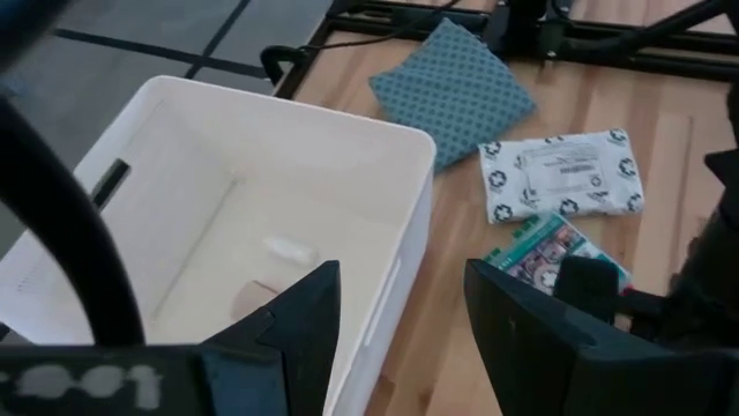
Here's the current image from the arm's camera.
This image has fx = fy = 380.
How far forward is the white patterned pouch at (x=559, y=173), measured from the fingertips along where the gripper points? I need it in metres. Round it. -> Roughly 0.38 m.
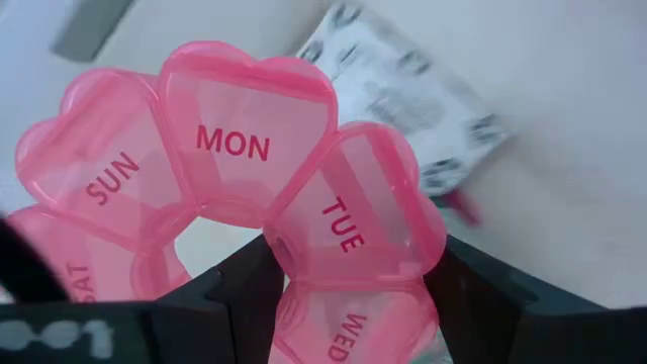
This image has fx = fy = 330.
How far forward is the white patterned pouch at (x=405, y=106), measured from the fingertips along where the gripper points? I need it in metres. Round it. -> Roughly 0.17 m.
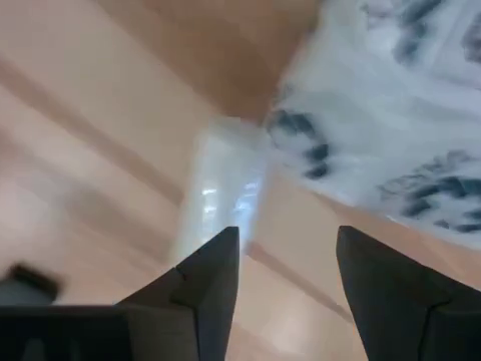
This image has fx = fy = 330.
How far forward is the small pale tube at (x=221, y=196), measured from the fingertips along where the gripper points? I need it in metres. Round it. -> Roughly 0.03 m.
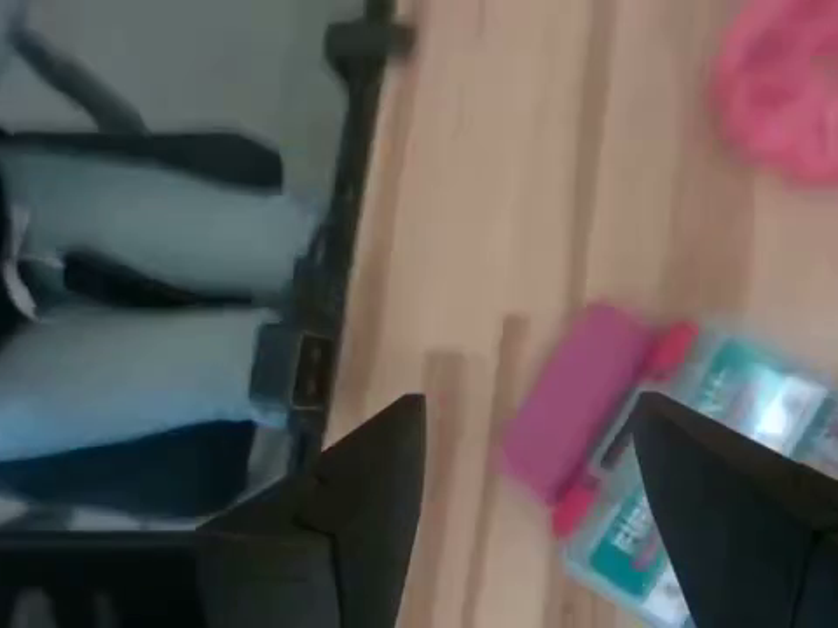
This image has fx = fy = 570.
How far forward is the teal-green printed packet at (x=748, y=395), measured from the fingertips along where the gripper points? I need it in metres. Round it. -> Roughly 0.14 m.
